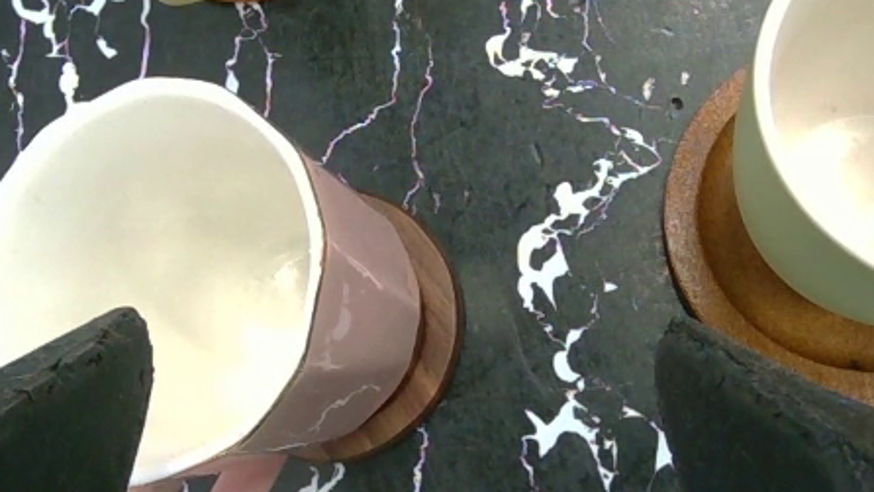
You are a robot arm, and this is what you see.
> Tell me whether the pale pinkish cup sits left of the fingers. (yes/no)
Yes
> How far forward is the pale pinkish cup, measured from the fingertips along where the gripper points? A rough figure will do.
Measured along the approach axis, the fingertips are short of the pale pinkish cup by 5 cm.
